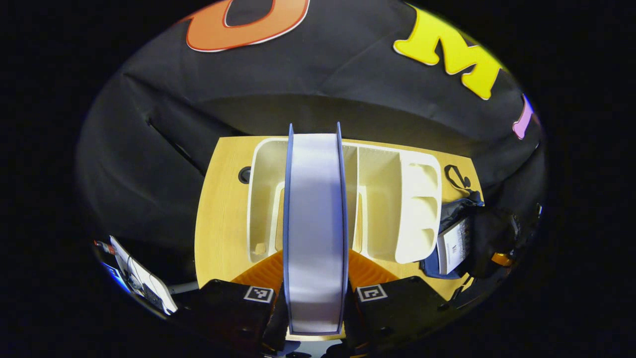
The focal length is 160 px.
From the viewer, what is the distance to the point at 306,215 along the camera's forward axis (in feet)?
0.36

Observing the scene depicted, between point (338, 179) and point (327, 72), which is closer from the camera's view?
point (338, 179)

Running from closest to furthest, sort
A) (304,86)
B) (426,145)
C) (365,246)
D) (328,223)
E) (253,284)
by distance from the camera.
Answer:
(253,284) → (328,223) → (304,86) → (365,246) → (426,145)

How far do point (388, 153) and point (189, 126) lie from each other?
23.06 inches

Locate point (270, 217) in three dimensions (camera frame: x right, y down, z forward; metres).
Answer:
(-0.103, 0.090, 0.325)

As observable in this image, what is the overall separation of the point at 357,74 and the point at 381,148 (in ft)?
0.63

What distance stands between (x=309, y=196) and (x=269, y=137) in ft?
1.28

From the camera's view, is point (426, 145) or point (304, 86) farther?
point (426, 145)

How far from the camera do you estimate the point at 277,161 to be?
285 mm

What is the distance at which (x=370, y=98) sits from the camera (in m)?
0.30

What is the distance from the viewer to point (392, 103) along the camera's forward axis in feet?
1.00

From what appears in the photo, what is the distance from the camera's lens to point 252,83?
0.866 feet

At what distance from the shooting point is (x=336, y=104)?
328 mm

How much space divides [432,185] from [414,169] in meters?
0.05

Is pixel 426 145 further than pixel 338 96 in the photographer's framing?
Yes

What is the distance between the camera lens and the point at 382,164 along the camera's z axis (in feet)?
0.94

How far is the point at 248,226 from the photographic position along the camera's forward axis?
0.680 ft

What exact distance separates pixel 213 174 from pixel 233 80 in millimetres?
292

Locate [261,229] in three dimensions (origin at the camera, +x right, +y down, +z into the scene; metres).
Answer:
(-0.103, 0.101, 0.267)

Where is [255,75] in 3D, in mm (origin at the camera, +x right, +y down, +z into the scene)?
(-131, -257, 244)

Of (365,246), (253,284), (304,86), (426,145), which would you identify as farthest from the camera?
(426,145)

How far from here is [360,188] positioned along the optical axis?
0.39 meters

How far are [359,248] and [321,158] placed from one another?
31.8 centimetres
